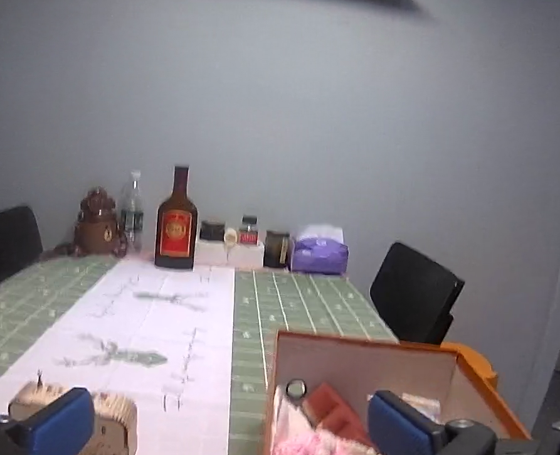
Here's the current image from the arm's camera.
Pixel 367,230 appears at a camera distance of 4.3 feet.
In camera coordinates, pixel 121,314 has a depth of 2.5 feet.
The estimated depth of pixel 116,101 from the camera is 3.9 feet.
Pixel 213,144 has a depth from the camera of 4.1 feet.
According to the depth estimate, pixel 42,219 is 4.0 feet from the camera.
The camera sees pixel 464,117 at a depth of 4.2 feet.
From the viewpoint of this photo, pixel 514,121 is 4.3 feet away.
